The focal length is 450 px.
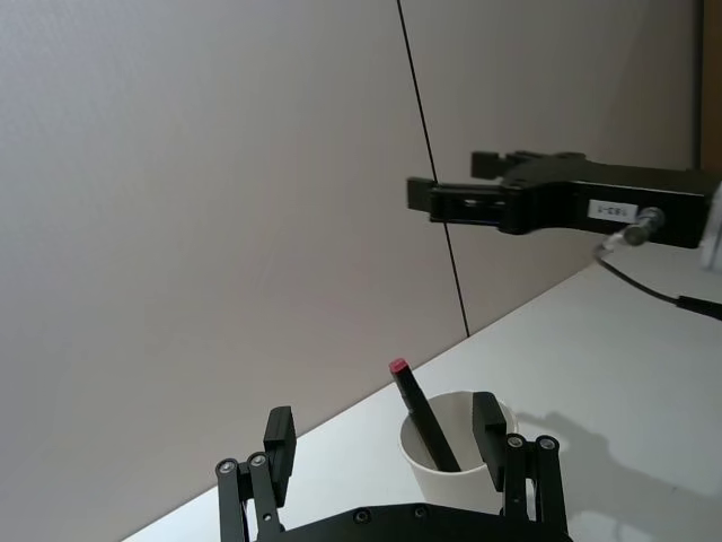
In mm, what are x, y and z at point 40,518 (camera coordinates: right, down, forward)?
(-278, 210, 382)

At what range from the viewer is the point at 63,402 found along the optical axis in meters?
0.372

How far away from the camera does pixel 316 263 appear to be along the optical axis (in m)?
0.456

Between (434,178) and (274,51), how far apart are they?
21.4 cm

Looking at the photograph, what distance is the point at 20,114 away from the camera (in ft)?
1.049

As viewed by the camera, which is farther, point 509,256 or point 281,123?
point 509,256

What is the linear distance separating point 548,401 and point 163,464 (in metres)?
0.378

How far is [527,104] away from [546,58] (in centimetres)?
6.3

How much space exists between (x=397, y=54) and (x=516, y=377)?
0.358 metres

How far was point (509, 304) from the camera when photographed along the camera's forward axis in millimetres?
603

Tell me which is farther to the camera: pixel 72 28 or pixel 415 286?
pixel 415 286

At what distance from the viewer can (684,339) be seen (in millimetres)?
467

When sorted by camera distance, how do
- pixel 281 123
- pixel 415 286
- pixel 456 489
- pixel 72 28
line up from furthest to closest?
pixel 415 286
pixel 281 123
pixel 72 28
pixel 456 489

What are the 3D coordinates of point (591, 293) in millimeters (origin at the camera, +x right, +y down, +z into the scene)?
(305, 22, 587)

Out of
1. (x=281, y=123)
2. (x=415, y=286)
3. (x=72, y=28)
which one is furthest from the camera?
(x=415, y=286)

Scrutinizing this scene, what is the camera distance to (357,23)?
1.388 ft

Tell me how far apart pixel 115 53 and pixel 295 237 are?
8.17 inches

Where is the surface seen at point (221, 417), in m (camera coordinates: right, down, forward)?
(-0.139, 0.140, 0.441)

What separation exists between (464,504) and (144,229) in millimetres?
318

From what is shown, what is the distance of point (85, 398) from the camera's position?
379 mm

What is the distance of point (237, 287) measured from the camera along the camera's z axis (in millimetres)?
422

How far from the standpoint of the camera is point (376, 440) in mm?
446

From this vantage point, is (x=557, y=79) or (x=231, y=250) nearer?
(x=231, y=250)
